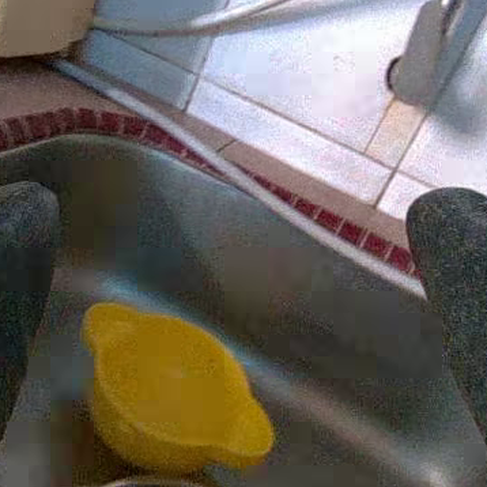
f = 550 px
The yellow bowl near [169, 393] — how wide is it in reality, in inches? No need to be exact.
The yellow bowl near [169, 393] is approximately 4 in in width.
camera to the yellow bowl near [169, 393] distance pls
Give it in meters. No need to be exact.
Measured from the camera, the yellow bowl near [169, 393] is 0.33 m away.
